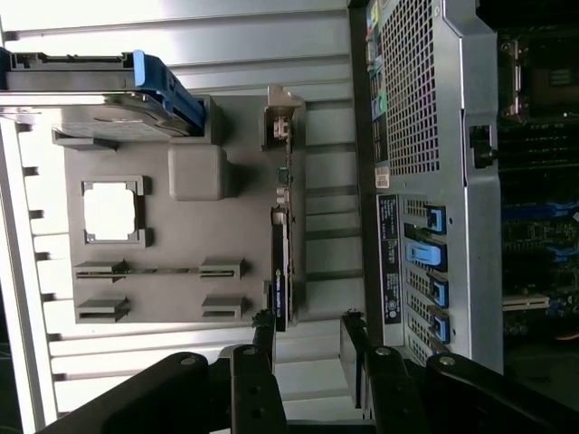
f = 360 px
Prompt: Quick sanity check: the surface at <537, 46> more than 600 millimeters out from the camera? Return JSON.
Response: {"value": false}

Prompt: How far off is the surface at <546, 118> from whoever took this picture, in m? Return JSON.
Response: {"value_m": 0.308}

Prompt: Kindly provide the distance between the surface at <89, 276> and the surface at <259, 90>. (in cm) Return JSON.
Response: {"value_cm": 22.0}

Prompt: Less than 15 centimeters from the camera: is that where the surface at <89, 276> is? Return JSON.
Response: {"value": false}

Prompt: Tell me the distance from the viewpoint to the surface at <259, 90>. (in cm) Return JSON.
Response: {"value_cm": 32.3}

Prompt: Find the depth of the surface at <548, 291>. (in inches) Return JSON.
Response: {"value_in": 12.8}

